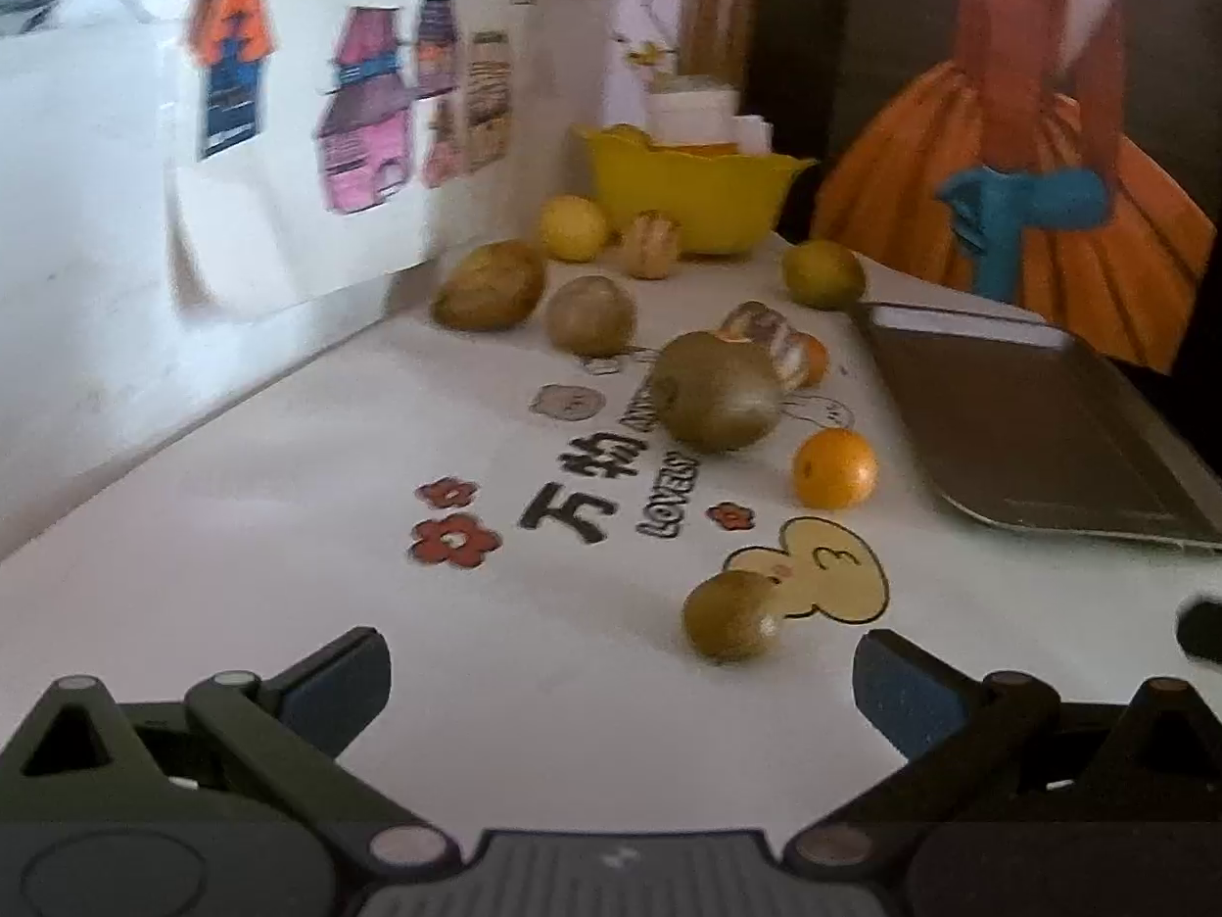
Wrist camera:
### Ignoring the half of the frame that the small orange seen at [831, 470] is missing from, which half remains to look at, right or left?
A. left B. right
B.

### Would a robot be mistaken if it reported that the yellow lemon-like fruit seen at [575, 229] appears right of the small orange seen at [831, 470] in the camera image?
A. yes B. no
A.

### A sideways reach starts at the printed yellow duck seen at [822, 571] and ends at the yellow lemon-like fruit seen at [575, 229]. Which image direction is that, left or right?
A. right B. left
B.

